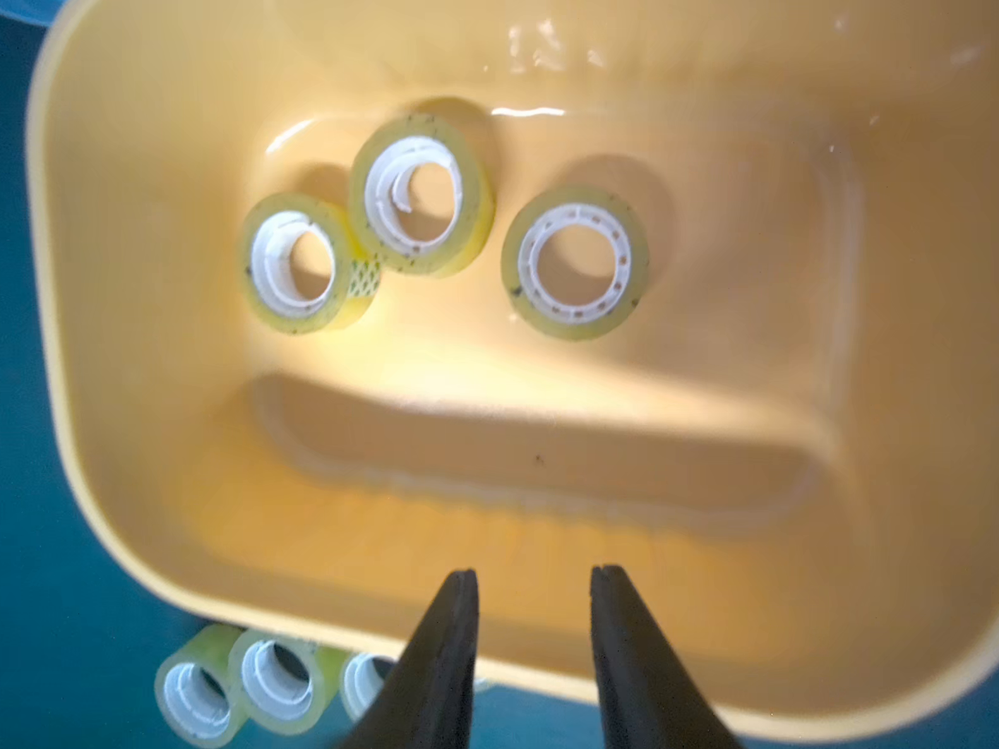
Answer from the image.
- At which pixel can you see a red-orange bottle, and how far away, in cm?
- Red-orange bottle not visible.
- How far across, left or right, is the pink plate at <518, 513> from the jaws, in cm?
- No pink plate in this image.
